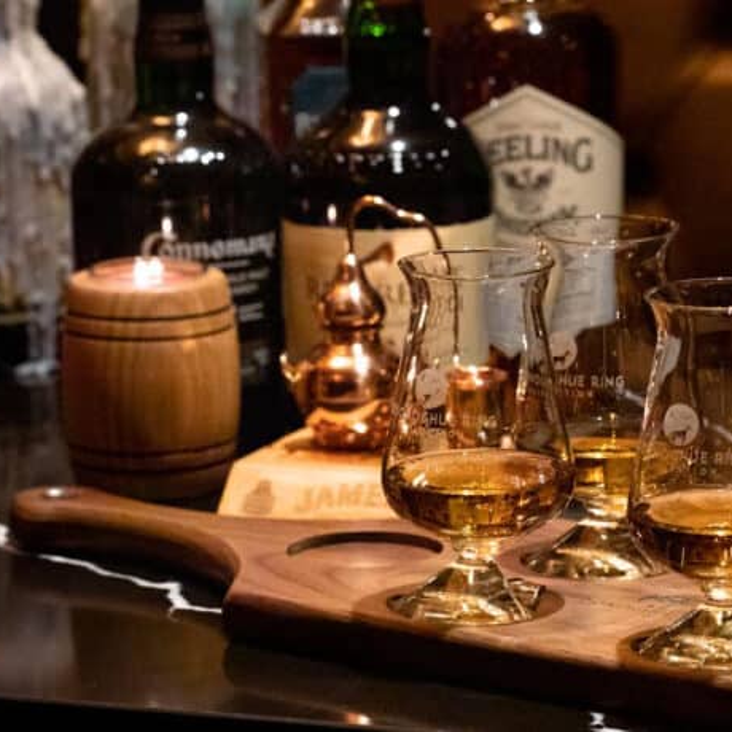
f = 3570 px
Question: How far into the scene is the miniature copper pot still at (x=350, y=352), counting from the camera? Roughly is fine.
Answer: 1.3m

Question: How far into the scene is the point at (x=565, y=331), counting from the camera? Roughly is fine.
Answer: 1.2m

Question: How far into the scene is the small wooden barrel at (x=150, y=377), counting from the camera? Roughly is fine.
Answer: 1.3m

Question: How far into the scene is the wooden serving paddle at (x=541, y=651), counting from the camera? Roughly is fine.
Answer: 1.1m

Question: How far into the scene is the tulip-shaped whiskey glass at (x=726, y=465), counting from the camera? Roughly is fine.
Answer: 1.1m

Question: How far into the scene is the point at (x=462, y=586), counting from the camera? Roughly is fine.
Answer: 1.1m

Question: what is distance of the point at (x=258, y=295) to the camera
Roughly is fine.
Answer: 1.4m

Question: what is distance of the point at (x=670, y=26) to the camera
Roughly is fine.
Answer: 1.7m

